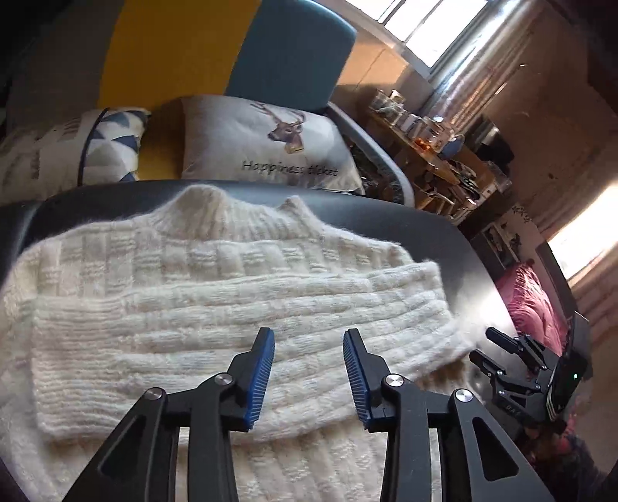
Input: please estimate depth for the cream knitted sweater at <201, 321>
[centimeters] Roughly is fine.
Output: 13 centimeters
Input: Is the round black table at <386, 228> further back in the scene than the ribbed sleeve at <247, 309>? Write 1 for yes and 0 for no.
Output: 1
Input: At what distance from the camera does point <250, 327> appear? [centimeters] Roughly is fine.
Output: 15 centimeters
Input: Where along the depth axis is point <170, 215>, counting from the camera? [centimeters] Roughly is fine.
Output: 15 centimeters
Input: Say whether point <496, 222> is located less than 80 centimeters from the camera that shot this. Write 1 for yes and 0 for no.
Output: 0
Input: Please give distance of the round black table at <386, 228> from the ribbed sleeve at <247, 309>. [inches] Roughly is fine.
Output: 10 inches
